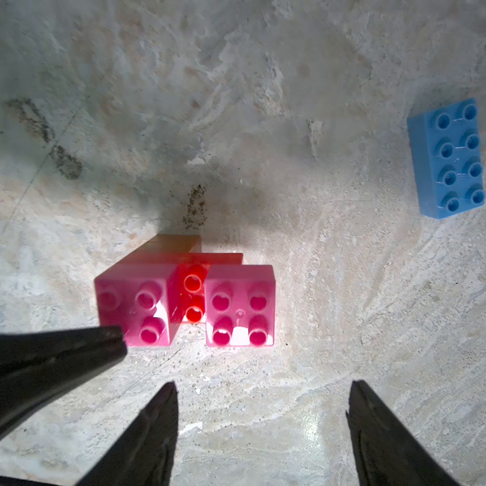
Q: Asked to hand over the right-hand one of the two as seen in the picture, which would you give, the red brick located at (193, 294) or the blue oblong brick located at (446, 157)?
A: The blue oblong brick
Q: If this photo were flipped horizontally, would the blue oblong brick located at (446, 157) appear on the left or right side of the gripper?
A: Left
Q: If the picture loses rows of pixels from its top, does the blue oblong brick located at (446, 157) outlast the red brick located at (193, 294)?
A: No
